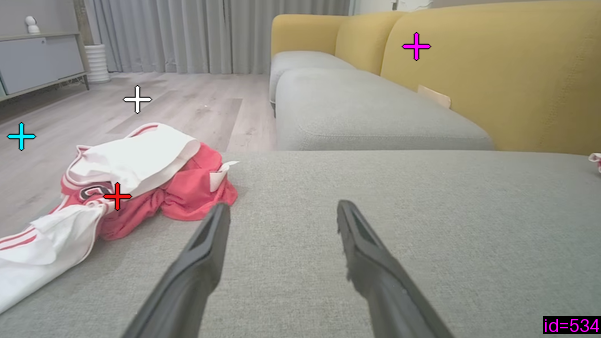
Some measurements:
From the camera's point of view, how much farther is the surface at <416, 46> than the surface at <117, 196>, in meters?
Approx. 1.04 m.
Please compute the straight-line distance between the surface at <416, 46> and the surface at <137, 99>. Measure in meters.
Approx. 2.15 m.
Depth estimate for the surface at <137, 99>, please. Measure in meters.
Approx. 2.28 m.
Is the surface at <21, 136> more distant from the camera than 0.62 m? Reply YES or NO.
YES.
